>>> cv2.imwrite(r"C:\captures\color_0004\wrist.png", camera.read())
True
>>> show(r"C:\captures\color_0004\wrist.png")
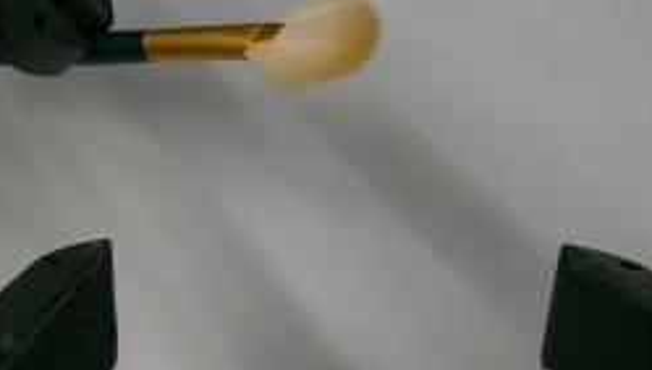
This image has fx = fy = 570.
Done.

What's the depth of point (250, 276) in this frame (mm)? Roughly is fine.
Approx. 170 millimeters.
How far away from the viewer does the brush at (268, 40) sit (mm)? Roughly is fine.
Approx. 116 millimeters.
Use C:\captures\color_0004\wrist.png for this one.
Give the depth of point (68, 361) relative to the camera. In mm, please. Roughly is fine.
Approx. 70 millimeters.
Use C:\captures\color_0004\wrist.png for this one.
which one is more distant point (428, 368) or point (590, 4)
Point (590, 4).
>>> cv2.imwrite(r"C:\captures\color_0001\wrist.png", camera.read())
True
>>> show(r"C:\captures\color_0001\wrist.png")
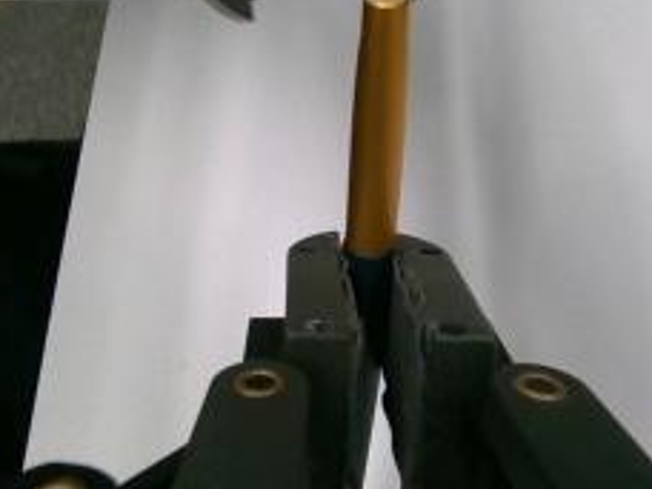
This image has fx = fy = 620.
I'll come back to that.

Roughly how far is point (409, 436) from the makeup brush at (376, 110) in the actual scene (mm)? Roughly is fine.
Approx. 43 millimeters.
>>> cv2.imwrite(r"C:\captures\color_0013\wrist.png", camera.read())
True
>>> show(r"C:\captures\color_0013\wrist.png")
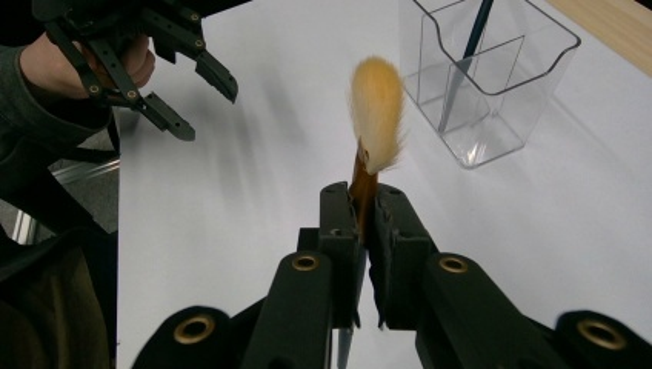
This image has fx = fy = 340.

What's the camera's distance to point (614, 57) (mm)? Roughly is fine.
Approx. 318 millimeters.
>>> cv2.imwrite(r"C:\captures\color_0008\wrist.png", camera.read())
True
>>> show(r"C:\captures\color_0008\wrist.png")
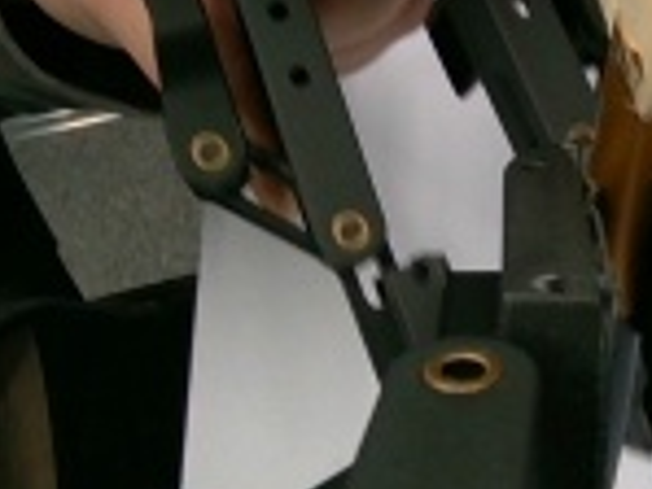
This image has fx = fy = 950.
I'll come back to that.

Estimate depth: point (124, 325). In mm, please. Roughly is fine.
Approx. 512 millimeters.
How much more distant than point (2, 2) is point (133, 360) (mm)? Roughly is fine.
Approx. 254 millimeters.
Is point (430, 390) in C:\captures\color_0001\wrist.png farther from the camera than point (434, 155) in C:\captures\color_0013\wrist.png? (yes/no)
No.
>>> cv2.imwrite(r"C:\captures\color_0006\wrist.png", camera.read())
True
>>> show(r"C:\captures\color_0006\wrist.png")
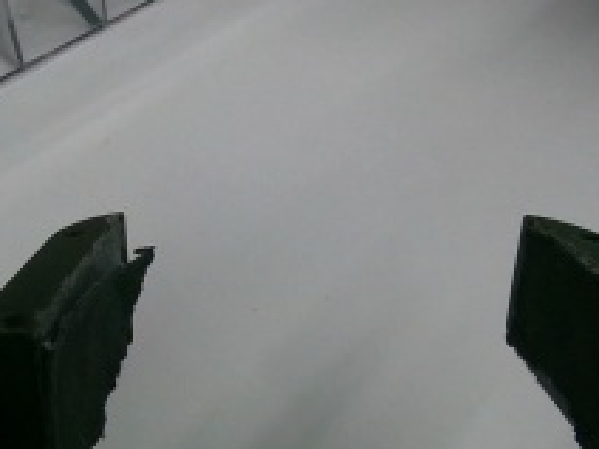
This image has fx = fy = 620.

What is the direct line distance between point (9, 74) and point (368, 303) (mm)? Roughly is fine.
Approx. 160 millimeters.
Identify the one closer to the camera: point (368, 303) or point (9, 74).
Point (368, 303).
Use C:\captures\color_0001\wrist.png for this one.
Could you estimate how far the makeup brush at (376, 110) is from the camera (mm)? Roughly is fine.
Approx. 84 millimeters.
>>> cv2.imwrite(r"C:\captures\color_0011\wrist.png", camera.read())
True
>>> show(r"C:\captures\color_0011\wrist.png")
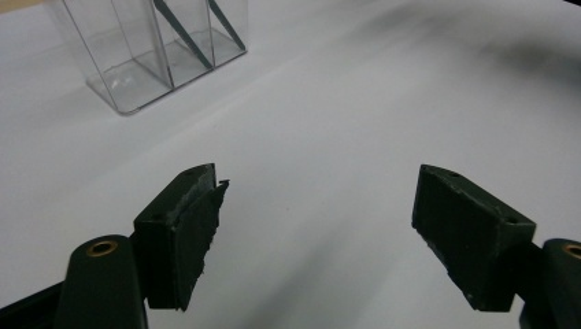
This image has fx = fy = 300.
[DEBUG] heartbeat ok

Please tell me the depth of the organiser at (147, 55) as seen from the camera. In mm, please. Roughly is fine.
Approx. 199 millimeters.
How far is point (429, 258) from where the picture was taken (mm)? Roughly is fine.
Approx. 174 millimeters.
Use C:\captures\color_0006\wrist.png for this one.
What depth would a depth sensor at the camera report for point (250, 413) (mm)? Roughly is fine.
Approx. 167 millimeters.
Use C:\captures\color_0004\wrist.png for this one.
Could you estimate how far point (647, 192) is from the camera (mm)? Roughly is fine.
Approx. 174 millimeters.
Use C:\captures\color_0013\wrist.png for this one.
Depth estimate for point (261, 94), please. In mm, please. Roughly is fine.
Approx. 377 millimeters.
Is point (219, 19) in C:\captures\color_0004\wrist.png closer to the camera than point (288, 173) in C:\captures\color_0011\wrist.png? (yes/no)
No.
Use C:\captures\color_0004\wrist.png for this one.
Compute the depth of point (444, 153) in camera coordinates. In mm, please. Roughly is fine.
Approx. 190 millimeters.
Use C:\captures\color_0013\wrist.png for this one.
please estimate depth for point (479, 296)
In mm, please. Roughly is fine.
Approx. 60 millimeters.
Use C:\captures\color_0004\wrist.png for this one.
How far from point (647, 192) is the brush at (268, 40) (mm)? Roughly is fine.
Approx. 124 millimeters.
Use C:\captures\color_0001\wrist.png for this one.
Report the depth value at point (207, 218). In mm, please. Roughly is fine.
Approx. 217 millimeters.
